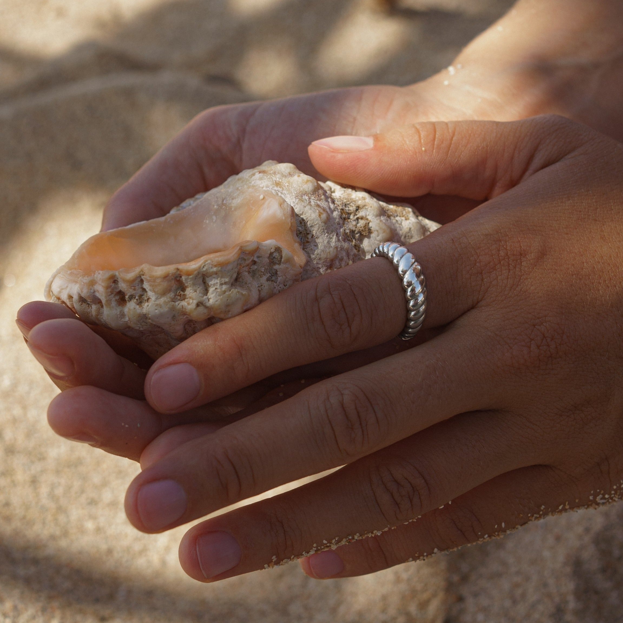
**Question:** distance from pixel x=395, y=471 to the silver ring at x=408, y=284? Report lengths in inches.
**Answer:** 1.7 inches

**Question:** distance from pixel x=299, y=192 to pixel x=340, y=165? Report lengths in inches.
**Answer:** 0.8 inches

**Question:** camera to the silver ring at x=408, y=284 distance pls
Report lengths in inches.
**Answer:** 8.0 inches

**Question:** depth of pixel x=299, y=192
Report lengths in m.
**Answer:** 0.215 meters

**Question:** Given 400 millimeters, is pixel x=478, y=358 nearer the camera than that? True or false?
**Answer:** true

